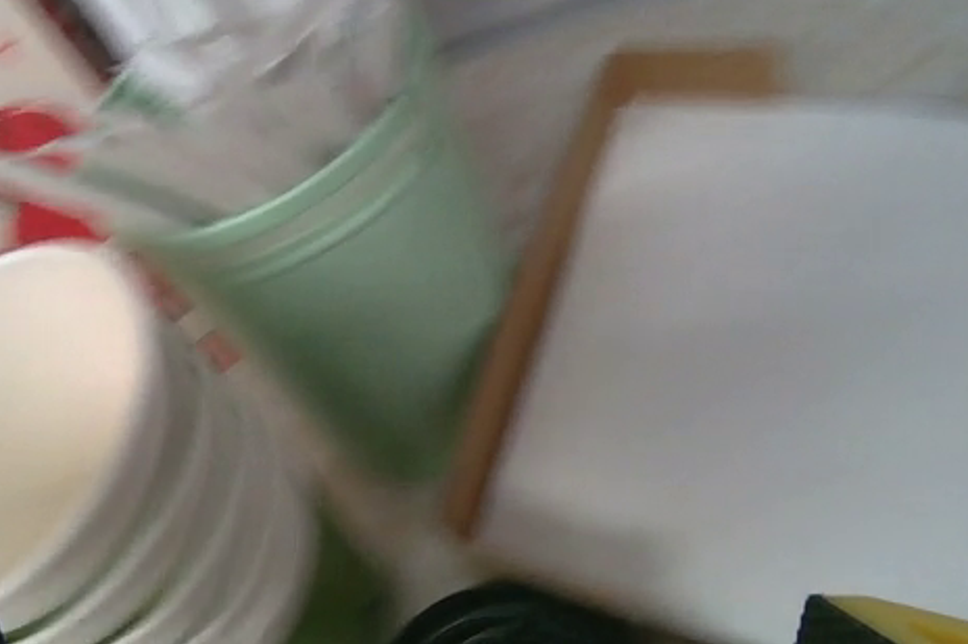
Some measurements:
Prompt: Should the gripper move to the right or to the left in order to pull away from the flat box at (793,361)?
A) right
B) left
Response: B

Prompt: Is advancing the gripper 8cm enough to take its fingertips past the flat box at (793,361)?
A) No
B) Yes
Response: A

